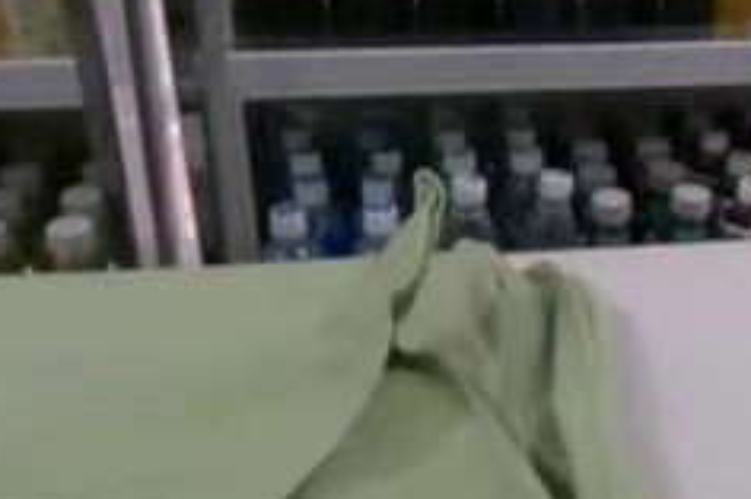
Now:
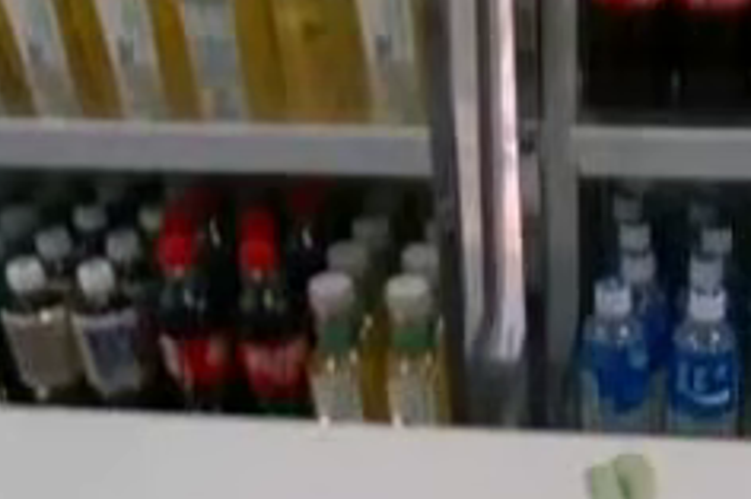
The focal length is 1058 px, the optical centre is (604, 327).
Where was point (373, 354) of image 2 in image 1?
hidden
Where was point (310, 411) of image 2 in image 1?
out of view
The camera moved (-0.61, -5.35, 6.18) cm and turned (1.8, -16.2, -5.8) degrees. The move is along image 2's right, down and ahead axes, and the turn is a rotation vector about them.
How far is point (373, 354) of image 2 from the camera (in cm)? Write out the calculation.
In image 1: hidden, so can't triangulate
Depth by eye ≈ 96.7 cm
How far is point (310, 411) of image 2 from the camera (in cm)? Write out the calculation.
In image 1: out of view, so can't triangulate
Depth by eye ≈ 99.5 cm
